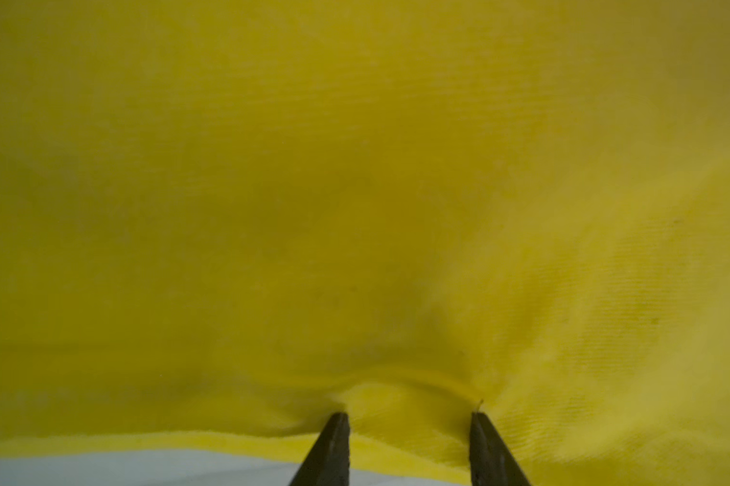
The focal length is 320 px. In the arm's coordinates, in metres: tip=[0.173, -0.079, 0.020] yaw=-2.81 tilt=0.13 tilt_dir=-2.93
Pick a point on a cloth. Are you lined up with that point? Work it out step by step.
Cloth: at (374, 155)
Spot straight below the gripper: (390, 426)
Offset right in the picture ~ -0.002 m
Offset up in the picture ~ 0.071 m
Picture right, in the arm's axes = (cos(yaw), sin(yaw)) = (cos(-2.81), sin(-2.81)) = (-0.946, -0.326)
Picture up, in the arm's axes = (-sin(yaw), cos(yaw)) = (0.326, -0.946)
Move = offset right * picture right + offset up * picture up = -0.002 * (-0.946, -0.326) + 0.071 * (0.326, -0.946) = (0.025, -0.067) m
Target = tip + move = (0.173, -0.079) + (0.025, -0.067) = (0.198, -0.146) m
Distance to move = sqrt(0.025**2 + (-0.067)**2) = 0.072 m
Lined up (within 0.02 m)? 0.072 >= 0.02, so no
